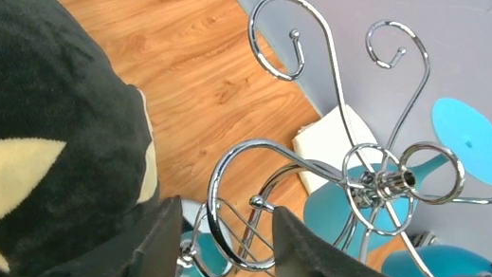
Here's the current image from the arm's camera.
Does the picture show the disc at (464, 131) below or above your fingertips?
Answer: Above
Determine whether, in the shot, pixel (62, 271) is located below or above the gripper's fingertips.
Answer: Below
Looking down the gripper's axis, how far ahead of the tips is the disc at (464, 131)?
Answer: 10.9 centimeters
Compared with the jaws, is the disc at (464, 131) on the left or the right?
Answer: Right
